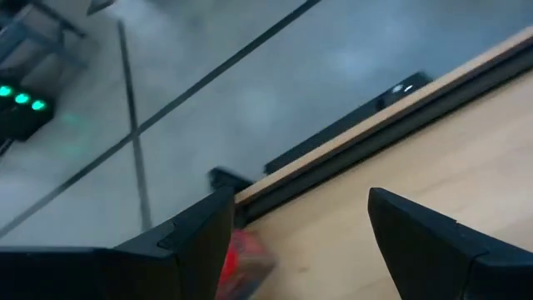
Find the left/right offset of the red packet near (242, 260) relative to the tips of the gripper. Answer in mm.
left: 32 millimeters

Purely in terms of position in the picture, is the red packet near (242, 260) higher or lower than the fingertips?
lower

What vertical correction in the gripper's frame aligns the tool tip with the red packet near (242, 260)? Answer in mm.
down: 100 millimeters

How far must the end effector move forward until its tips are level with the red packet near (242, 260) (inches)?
3.1 inches

